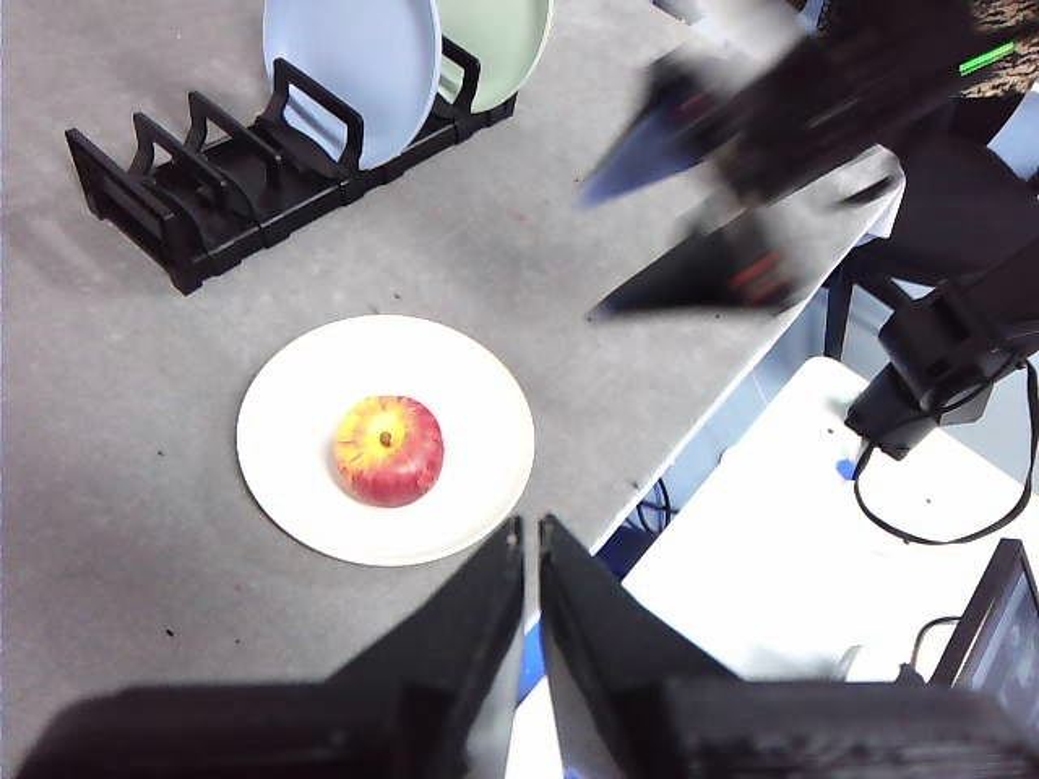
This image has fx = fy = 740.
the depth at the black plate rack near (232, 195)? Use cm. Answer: Maybe 57.5 centimeters.
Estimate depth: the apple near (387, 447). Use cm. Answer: It's about 47.2 centimeters away.
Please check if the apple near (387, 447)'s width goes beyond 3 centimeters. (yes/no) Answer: yes
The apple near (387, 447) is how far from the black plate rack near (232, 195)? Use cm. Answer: Roughly 25.5 centimeters.
